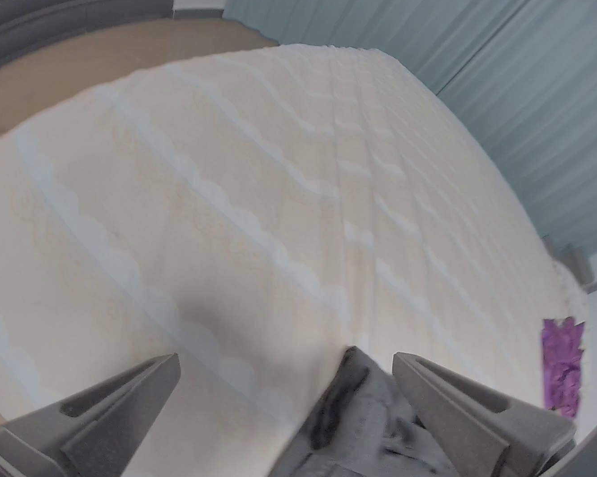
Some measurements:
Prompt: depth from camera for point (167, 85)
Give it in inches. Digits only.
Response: 6.7

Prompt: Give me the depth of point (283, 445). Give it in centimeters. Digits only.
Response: 10.3

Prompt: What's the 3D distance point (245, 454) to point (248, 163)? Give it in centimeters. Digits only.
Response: 19.6

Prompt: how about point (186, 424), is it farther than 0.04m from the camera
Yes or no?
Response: Yes

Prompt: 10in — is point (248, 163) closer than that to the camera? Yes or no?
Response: Yes

